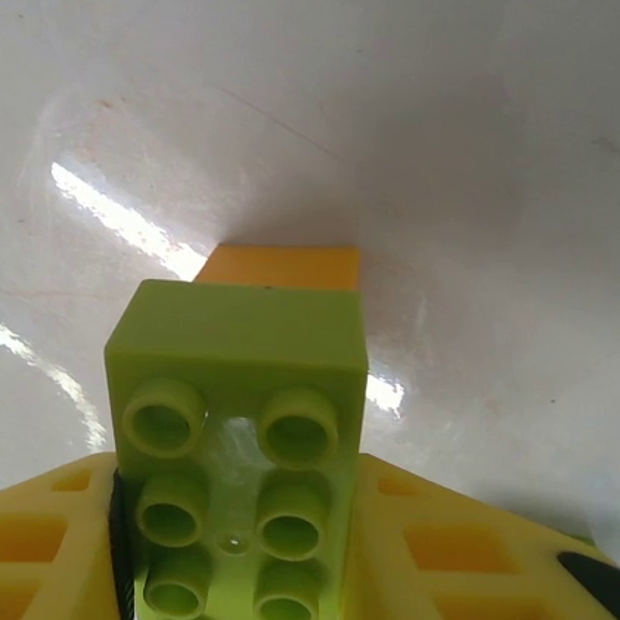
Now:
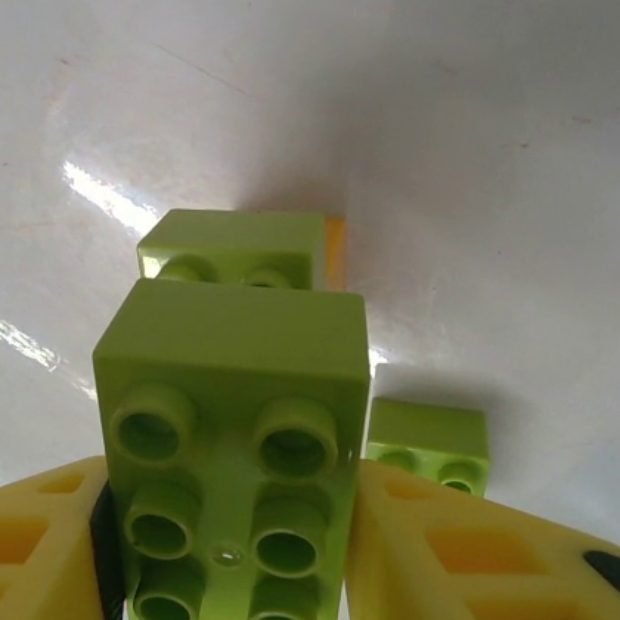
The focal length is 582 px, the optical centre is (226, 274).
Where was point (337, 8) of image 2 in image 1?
[478, 63]
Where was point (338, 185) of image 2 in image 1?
[449, 276]
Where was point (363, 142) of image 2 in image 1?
[489, 228]
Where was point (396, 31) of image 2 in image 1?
[553, 98]
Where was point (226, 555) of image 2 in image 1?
moved
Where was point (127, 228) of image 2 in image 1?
hidden
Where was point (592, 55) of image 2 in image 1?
out of view
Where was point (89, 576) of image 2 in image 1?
on the gripper
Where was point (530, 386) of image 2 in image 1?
out of view
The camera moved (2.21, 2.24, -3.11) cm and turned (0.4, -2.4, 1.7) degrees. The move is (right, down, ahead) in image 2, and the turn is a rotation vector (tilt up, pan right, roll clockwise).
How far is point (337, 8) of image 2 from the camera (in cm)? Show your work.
Same point in image 1: (478, 63)
Lens distortion: small
Corrected for the turn = (478, 63) rotated by (-0.4, 2.4, -1.7) degrees = (500, 56)
Disparity in x = 500 - 337 = 163 px
Pixels from centre = 500 - 226 = 274 px
Depth = (focal length × move right - pixels from centre × move ahead) / disparity = (582 × 2.21 - 274 × (-3.11)) / 163 = (1286.22 - (-852.14)) / 163 = 2138.36 / 163 = 13.1 cm
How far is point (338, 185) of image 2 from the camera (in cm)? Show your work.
Same point in image 1: (449, 276)
Lens distortion: small
Corrected for the turn = (449, 276) rotated by (-0.4, 2.4, -1.7) degrees = (477, 273)
Disparity in x = 477 - 338 = 139 px
Pixels from centre = 477 - 226 = 251 px
Depth = (focal length × move right - pixels from centre × move ahead) / disparity = (582 × 2.21 - 251 × (-3.11)) / 139 = (1286.22 - (-780.61)) / 139 = 2066.83 / 139 = 14.9 cm
